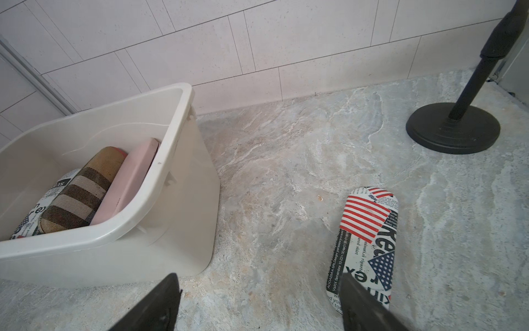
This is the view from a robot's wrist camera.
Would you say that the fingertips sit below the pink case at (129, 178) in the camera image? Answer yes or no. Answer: yes
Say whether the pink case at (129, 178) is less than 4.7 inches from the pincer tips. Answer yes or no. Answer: no
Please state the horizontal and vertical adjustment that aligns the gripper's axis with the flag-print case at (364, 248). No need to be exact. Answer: right by 0.12 meters, then down by 0.08 meters
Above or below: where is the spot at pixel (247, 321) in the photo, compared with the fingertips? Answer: below
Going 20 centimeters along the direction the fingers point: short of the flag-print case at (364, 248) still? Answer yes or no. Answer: no
